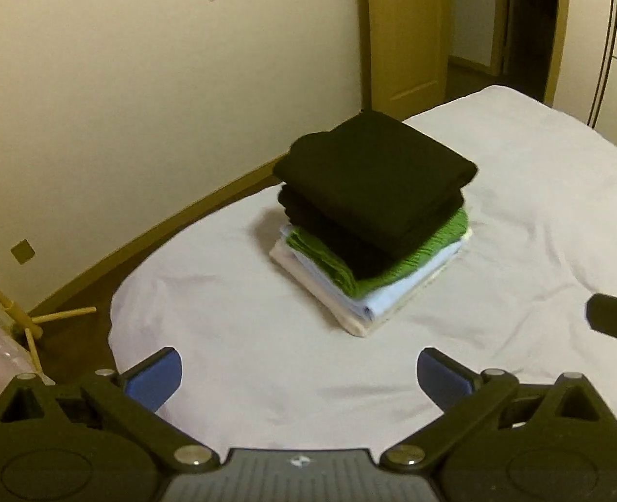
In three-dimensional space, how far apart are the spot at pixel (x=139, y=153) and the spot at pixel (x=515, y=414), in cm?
roughly 154.4 centimeters
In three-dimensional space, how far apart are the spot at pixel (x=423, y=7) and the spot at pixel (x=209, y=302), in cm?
roughly 212.9 centimeters
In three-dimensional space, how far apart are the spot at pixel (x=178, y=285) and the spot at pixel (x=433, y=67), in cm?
roughly 226.7 centimeters
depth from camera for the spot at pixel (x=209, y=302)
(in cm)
roughly 59.2 centimeters
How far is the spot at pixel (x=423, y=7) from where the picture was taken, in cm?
roughly 173.8 centimeters
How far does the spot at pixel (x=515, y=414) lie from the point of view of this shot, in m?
roughly 0.079 meters
